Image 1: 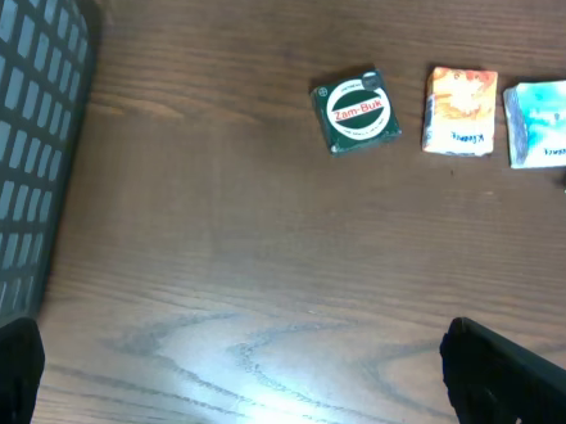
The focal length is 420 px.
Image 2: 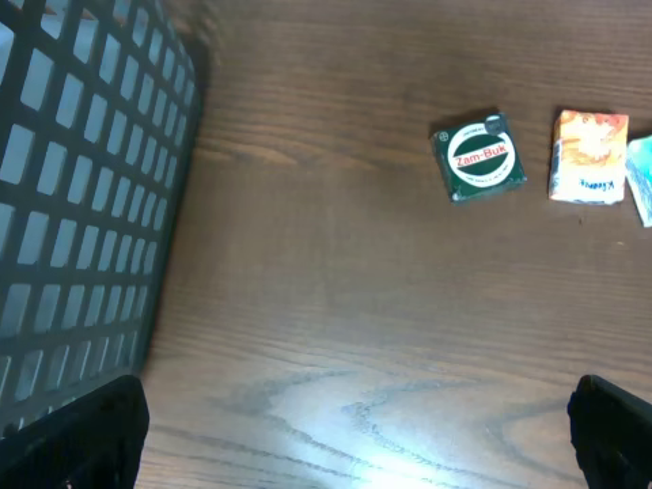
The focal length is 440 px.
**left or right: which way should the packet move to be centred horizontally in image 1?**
Left

